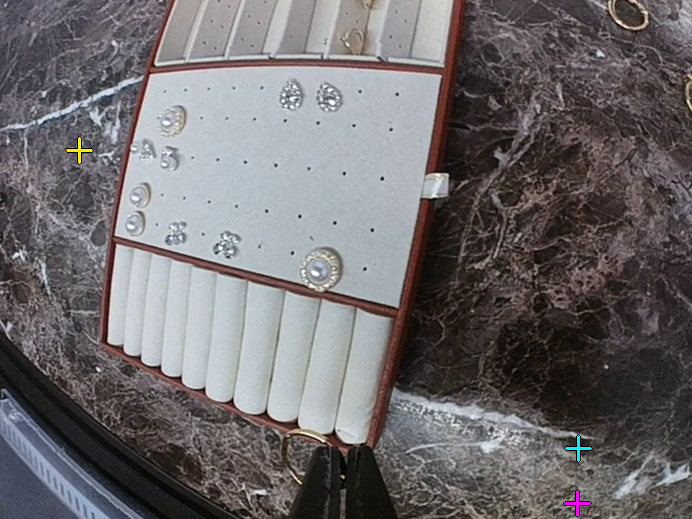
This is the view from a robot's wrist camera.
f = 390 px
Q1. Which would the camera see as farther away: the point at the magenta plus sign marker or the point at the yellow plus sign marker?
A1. point at the yellow plus sign marker

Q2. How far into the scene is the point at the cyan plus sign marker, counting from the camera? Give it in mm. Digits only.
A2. 136

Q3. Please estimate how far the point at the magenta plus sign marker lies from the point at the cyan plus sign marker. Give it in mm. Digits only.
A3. 32

